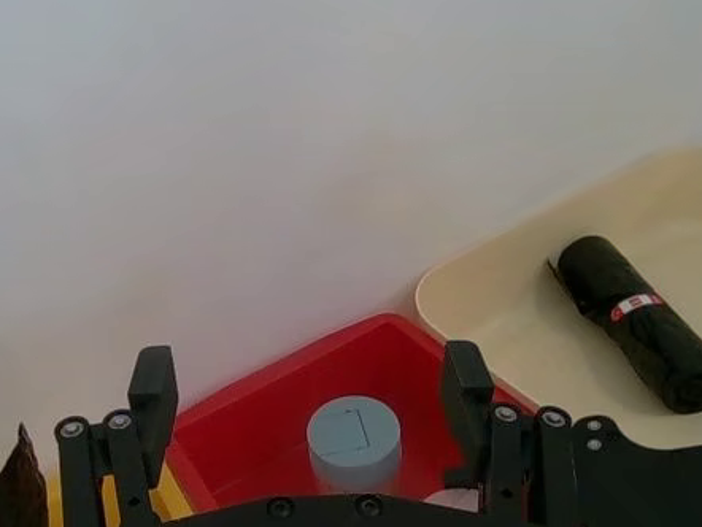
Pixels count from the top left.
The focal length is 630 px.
> What depth does the camera see the red bin at (310,388) at?
Maybe 41.2 cm.
> Has the cream tray at (499,278) got more than 100 cm of space between it and the camera?
no
> What's the distance to the garbage bag at (640,324) from the camera position?
That's 45.3 cm.
> Tell me whether the grey-lidded jar at (354,446) is closer to the camera than pixel (53,76).
no
> Please report the distance between the lens and pixel (148,243).
About 33.4 cm from the camera.
> Q: distance between the cream tray at (499,278) and the red bin at (310,388)?
About 18.1 cm, straight-line.
